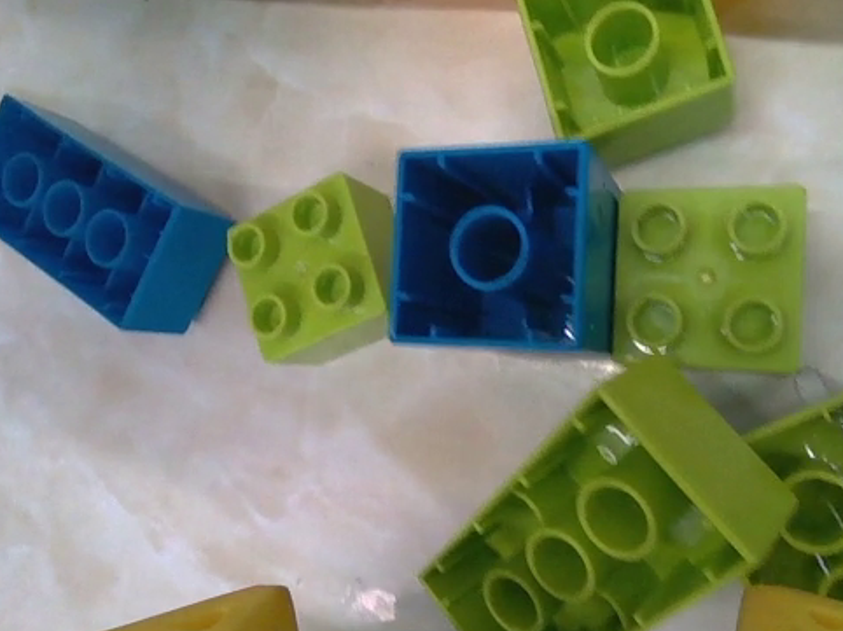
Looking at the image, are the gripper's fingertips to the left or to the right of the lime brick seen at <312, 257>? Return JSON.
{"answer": "right"}
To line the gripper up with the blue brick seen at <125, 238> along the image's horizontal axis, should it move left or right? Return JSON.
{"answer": "left"}
